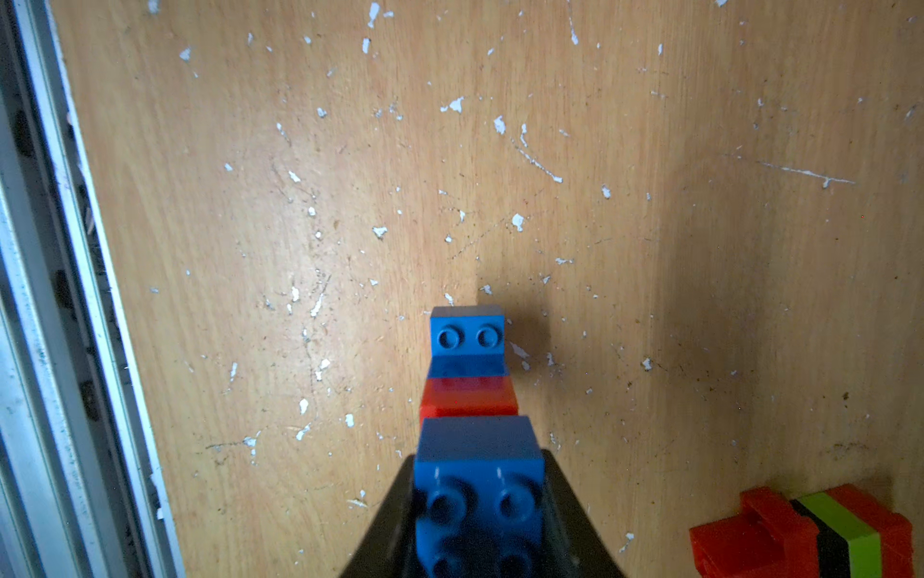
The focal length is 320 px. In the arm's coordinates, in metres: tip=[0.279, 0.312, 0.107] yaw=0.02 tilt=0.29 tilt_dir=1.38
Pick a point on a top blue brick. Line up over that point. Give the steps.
Top blue brick: at (467, 330)
Where the gripper would land: (470, 471)
Offset right in the picture: about 0.002 m
Offset up in the picture: about 0.027 m
Picture right, in the arm's axes = (cos(yaw), sin(yaw)) = (cos(0.02), sin(0.02)) = (1.000, 0.020)
Picture up, in the arm's axes = (-sin(yaw), cos(yaw)) = (-0.020, 1.000)
Move = offset right * picture right + offset up * picture up = 0.002 * (1.000, 0.020) + 0.027 * (-0.020, 1.000) = (0.001, 0.027) m
New position = tip + move = (0.279, 0.312) + (0.001, 0.027) = (0.280, 0.339) m
Length of the move = sqrt(0.001^2 + 0.027^2) = 0.027 m
Already lined up (within 0.02 m)? 0.027 >= 0.02, so no
